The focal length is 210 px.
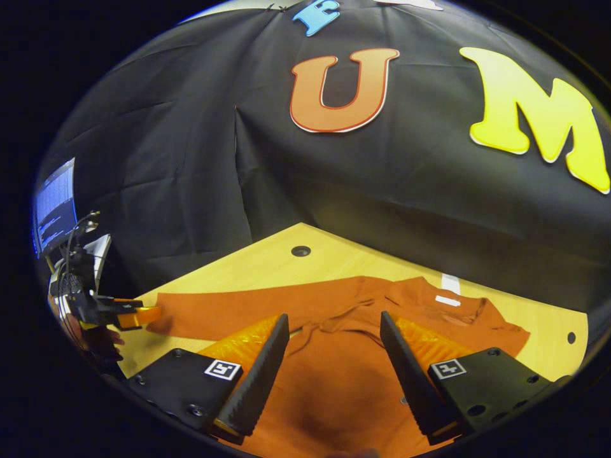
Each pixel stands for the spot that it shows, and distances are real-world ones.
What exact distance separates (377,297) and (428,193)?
0.848 ft

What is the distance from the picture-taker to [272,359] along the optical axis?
9.8 cm

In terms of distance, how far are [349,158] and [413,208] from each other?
7.67 inches

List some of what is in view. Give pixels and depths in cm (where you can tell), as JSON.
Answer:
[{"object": "black cloth wall", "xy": [372, 191], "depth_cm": 43.7}, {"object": "lit monitor", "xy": [54, 203]}, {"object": "collar", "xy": [447, 300], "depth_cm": 32.6}, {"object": "outstretched sleeve", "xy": [232, 318], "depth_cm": 34.1}]

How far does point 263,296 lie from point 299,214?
1.128ft

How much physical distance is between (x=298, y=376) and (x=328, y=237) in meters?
0.454

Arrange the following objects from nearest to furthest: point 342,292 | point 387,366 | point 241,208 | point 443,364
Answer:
point 443,364, point 387,366, point 342,292, point 241,208

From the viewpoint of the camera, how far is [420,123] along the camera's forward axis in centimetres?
29.6

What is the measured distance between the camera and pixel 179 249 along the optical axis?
0.877 metres

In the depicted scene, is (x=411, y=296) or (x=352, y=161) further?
(x=352, y=161)

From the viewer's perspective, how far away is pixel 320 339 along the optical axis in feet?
0.913

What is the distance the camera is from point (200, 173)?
0.668 meters

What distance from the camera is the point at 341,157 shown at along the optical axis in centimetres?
45.2

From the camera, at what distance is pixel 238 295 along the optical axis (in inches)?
15.58

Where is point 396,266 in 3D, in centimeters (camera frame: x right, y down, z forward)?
(22.5, 10.6, 46.4)

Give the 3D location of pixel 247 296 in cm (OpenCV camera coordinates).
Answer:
(-12.3, 15.5, 39.3)

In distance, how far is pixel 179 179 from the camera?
701 mm

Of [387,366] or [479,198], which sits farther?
[479,198]
